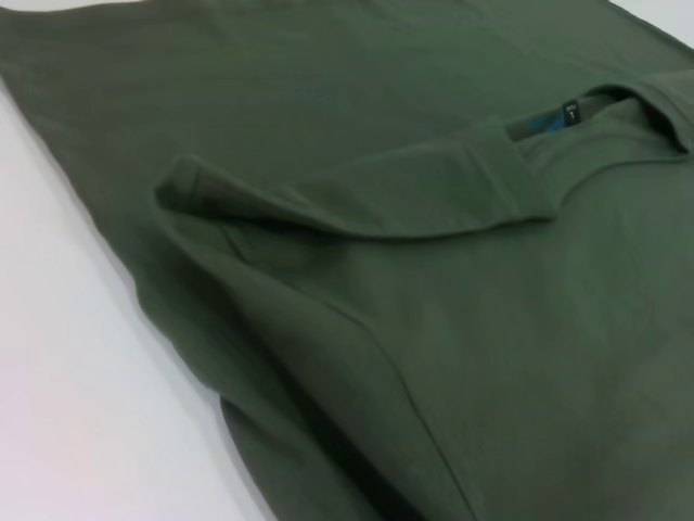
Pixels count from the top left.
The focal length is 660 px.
Question: Give me the range from the camera to the surface at (120, 275).
Answer: approximately 0.277 m

Question: What is the distance between the surface at (389, 17) and the surface at (374, 50), measured point to point?
Answer: approximately 0.056 m

Question: Tell me the distance from the viewpoint to the surface at (498, 421).
Answer: approximately 0.274 m

